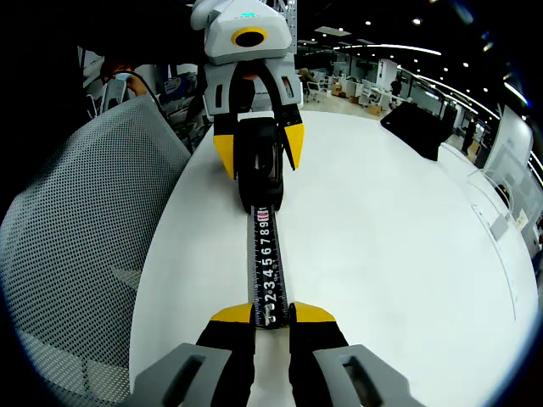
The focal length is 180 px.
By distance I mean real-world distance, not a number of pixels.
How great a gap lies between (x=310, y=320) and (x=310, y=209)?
0.436 feet

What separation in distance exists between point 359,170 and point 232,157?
190 millimetres

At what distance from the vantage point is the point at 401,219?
0.605 feet

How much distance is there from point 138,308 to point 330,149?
0.349 m

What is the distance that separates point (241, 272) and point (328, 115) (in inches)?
19.24

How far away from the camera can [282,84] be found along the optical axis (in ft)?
0.465

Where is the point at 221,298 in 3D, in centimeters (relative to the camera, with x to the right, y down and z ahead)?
(-4.2, 6.8, 13.1)

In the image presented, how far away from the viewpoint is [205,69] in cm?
13.0

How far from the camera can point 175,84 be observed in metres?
1.814

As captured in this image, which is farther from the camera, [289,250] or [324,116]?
[324,116]

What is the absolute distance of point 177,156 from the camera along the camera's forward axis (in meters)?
0.288

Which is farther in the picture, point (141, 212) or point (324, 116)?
point (324, 116)

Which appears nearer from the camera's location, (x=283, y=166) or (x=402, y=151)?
(x=283, y=166)

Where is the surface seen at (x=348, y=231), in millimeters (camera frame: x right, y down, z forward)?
(78, 17, 175)

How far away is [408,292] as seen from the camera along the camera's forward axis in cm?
12.4

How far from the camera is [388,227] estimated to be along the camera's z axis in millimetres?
176

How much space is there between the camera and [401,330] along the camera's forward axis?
0.101m

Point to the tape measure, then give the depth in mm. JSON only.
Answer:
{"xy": [257, 165], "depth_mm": 165}
